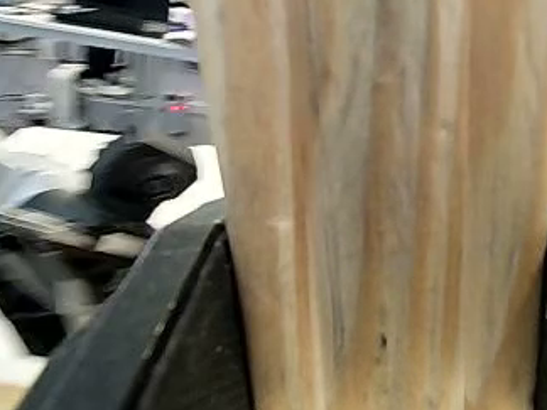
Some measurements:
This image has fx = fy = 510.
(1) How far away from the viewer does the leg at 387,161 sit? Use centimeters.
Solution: Close to 6.7 cm.
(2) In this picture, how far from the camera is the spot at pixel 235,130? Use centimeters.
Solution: I'd say 7.3 cm.
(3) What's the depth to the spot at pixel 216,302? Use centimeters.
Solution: It's 7.5 cm away.
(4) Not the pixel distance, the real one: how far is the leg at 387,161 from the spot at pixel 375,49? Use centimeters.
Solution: Best guess: 1.5 cm.
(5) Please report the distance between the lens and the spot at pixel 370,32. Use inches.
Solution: Roughly 2.5 in from the viewpoint.
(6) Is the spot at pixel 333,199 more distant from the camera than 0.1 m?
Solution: no
